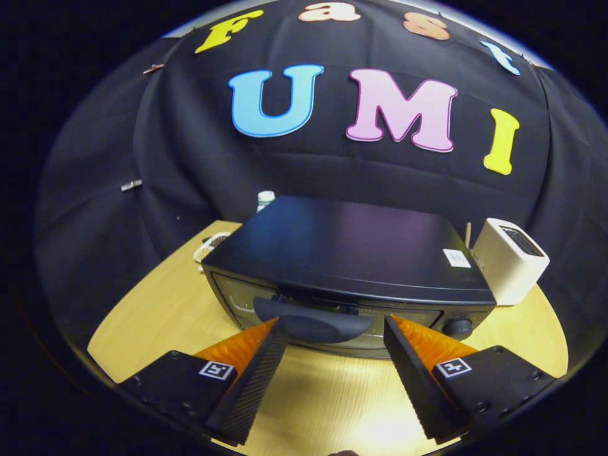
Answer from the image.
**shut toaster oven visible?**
yep

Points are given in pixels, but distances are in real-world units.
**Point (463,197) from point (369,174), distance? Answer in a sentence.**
As the crow flies, point (463,197) to point (369,174) is 14.7 inches.

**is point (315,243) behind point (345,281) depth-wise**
yep

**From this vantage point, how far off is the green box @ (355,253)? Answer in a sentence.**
This photo doesn't show any green box.

